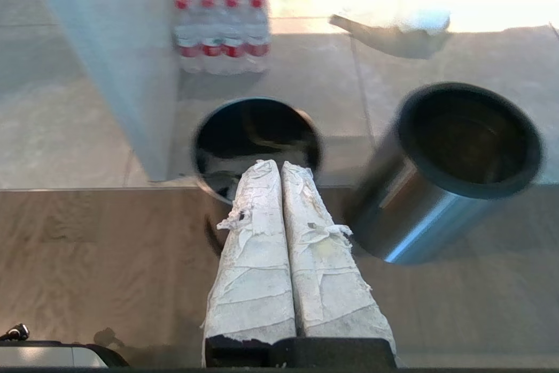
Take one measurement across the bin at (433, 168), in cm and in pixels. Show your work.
Real size ≈ 20.6 cm
Endpoints: (396, 118), (473, 222)
Size in pixels = √((473 − 396)² + (222 − 118)²) = 129 px
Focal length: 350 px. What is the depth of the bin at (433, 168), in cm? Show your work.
Depth = focal length × real size / size in pixels = 350 × 20.6 / 129 = 55.9 cm
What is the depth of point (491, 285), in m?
0.715
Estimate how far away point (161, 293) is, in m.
0.714
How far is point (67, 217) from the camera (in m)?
0.796
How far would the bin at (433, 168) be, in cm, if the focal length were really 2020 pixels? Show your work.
Depth = focal length × real size / size in pixels = 2020 × 20.6 / 129 = 322.6 cm
